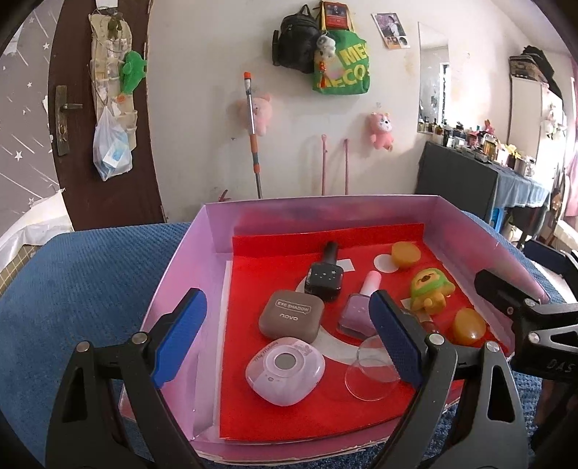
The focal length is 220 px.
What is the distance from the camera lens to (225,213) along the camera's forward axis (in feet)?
0.790

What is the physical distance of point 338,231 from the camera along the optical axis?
257 millimetres

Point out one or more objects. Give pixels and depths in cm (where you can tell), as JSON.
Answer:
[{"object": "black nail-polish bottle", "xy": [325, 278], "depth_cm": 20.3}, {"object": "brown door", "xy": [76, 137]}, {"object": "lilac round case", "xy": [285, 371], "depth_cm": 12.1}, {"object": "pink box", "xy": [201, 260], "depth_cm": 21.0}, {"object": "cluttered dark side table", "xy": [470, 173], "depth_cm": 90.5}, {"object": "clear glass cup", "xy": [372, 369]}]

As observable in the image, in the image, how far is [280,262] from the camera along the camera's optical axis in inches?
9.88

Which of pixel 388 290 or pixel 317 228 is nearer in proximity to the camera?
pixel 388 290

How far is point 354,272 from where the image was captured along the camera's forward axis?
0.239 m

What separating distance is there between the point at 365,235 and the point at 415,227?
7.7 cm

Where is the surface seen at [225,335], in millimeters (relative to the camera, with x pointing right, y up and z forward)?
(-53, -85, 170)

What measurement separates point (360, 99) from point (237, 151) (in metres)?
0.797

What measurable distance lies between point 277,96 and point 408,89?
0.867 metres

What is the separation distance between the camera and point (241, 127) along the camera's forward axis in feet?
3.748

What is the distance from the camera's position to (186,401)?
108 millimetres

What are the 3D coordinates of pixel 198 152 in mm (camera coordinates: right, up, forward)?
(-531, 485, 1187)

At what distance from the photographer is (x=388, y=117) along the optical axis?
1135 millimetres

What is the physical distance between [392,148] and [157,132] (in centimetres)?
146.6

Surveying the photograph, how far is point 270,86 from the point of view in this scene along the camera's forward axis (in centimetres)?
103.5

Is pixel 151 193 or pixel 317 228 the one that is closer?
pixel 317 228

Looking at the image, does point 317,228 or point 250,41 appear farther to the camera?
point 250,41
